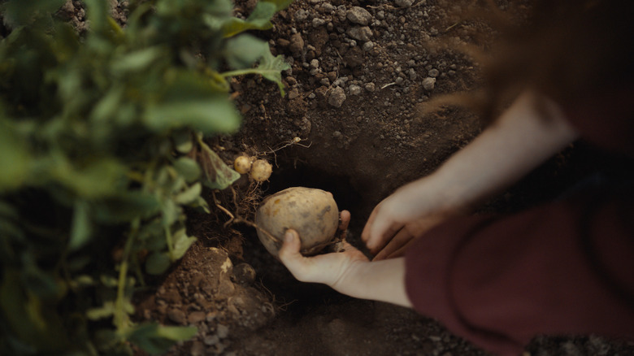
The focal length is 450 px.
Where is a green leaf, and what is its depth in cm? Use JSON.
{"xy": [194, 115], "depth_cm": 30.3}
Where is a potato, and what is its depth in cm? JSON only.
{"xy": [297, 218], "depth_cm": 51.7}
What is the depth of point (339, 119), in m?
0.586
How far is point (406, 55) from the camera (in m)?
0.574
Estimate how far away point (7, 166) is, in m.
0.280
